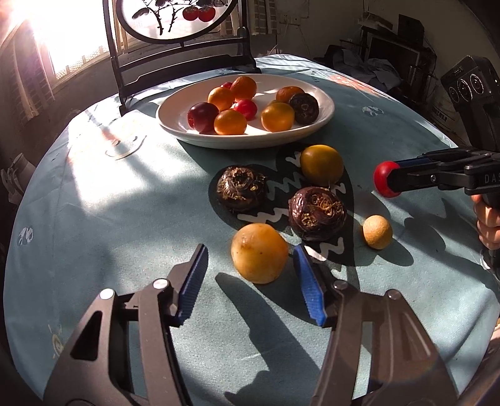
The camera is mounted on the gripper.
Q1. Next, the distance between the yellow-green fruit at (x=322, y=165) and the small tan fruit at (x=377, y=232). [inches] Reply in plain English.
A1. Close to 2.9 inches.

Q2. How much distance lies between the tabletop at (x=94, y=225) and the pale orange fruit at (x=259, y=253), point to point, in inches? Reply in plain English.
A2. Close to 6.7 inches.

Q3. Can you tell how far the pale orange fruit at (x=259, y=253) is from the camera, in inches? Reply in plain English.
A3. 4.0 inches from the camera.

Q4. Tell me the distance from the viewpoint to the tabletop at (x=94, y=225). [inches] Reply in plain English.
A4. 5.8 inches from the camera.

Q5. I'm curious how wide the pale orange fruit at (x=259, y=253) is. [inches] Reply in plain English.
A5. Roughly 1.4 inches.

